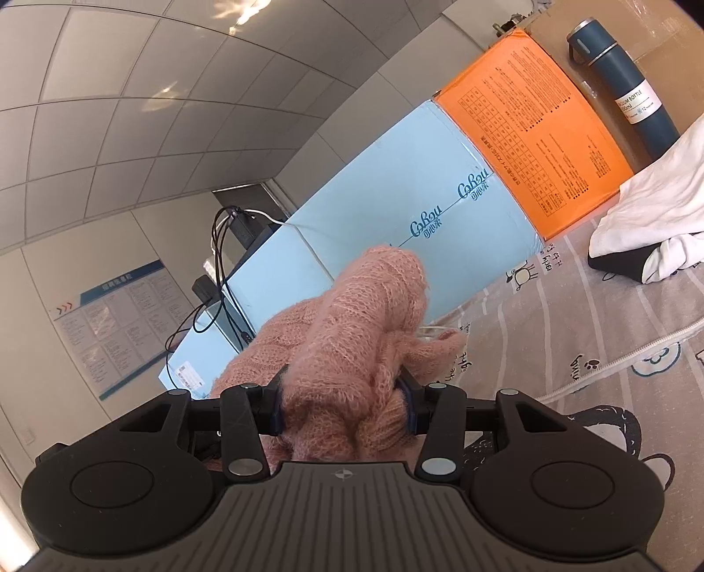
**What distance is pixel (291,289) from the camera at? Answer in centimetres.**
52.6

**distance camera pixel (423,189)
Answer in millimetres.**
431

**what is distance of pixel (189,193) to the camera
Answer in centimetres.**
328.6

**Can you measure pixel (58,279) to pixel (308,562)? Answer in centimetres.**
280.8

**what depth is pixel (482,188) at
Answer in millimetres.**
407

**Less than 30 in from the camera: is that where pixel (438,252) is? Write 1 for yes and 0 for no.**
1

